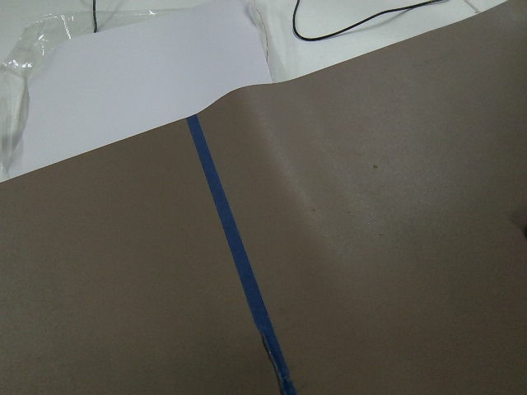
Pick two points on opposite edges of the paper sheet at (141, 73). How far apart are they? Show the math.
Real size ≈ 32.9 cm
Edge pixels: (30, 112), (257, 33)
Size in pixels = √((257 - 30)² + (112 - 33)²) = 240 px
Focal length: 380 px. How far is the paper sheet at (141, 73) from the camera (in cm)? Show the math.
Distance = focal length × real size / size in pixels = 380 × 32.9 / 240 = 52.1 cm
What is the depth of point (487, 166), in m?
0.284
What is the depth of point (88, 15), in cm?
62.2
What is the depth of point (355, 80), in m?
0.343
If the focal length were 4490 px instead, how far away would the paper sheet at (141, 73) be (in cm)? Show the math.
Distance = focal length × real size / size in pixels = 4490 × 32.9 / 240 = 615.5 cm
